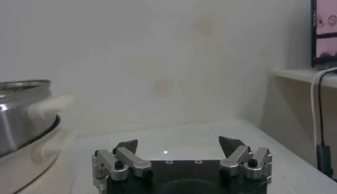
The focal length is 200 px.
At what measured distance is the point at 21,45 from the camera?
23.56 inches

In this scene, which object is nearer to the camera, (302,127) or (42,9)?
(42,9)

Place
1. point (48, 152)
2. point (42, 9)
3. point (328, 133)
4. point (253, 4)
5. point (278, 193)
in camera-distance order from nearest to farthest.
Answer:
1. point (48, 152)
2. point (278, 193)
3. point (42, 9)
4. point (253, 4)
5. point (328, 133)

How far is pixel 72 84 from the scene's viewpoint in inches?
25.05

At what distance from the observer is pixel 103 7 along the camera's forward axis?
1.964 feet

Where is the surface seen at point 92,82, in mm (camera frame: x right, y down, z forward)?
(-241, -46, 641)

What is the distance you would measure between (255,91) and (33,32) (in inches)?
29.42

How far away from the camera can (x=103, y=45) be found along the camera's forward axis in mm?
621

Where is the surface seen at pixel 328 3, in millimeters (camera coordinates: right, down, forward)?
(502, -291, 621)

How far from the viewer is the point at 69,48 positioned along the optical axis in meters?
0.61

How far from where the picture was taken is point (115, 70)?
0.64 m

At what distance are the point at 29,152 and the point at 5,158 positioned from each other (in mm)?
31

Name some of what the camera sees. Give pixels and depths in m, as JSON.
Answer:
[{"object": "steamer", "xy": [2, 107], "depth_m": 0.258}]

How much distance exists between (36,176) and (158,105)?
0.42 metres

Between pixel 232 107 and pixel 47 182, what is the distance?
1.954 ft

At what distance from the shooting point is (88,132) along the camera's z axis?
0.67 m

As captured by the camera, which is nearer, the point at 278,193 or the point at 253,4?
the point at 278,193

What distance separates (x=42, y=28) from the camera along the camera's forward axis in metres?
0.59
